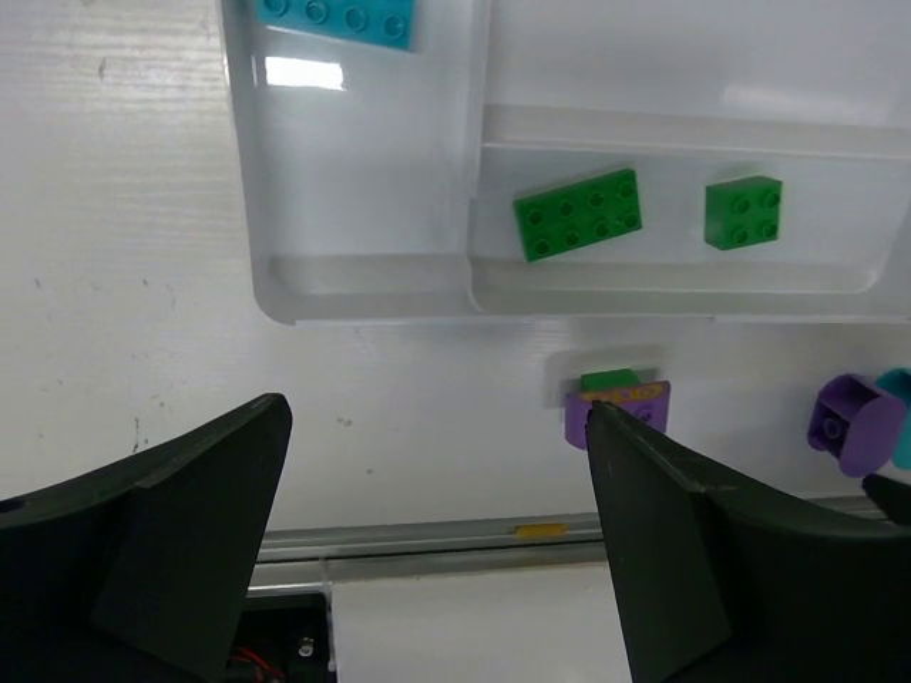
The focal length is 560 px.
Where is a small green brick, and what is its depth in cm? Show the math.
Position in the image: (564, 219)
Opposite edges: (520, 231), (638, 199)
Apparent size = √((638 − 520)² + (231 − 199)²) = 122 px
Actual size ≈ 6.4 cm
Distance = focal length × actual size / apparent size = 560 × 6.4 / 122 = 29.4 cm
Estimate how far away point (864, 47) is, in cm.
27.9
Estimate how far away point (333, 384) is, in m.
0.327
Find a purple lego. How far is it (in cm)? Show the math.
Position in the image: (859, 419)
Opposite edges: (836, 457), (877, 387)
Apparent size = √((877 − 836)² + (457 − 387)²) = 81 px
Actual size ≈ 5.2 cm
Distance = focal length × actual size / apparent size = 560 × 5.2 / 81 = 36.0 cm
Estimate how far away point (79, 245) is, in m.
0.275
